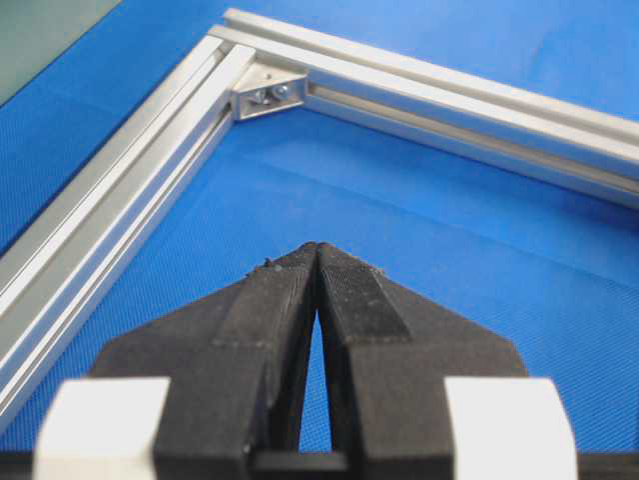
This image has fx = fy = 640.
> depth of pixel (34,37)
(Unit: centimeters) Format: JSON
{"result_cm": 37.1}
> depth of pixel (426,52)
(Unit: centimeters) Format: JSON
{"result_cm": 39.1}
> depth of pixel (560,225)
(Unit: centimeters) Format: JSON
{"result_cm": 29.9}
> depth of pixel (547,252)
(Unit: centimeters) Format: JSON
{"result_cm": 28.8}
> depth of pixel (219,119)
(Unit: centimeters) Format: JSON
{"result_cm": 33.1}
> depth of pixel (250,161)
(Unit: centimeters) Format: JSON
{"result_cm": 31.9}
